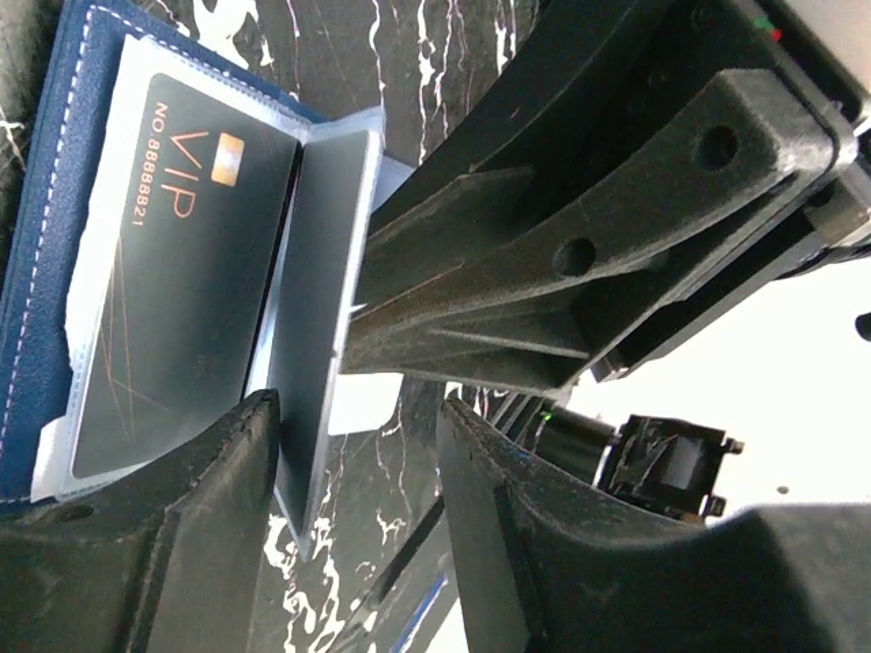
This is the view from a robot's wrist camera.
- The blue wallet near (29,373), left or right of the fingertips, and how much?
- Left: 6.4 cm.
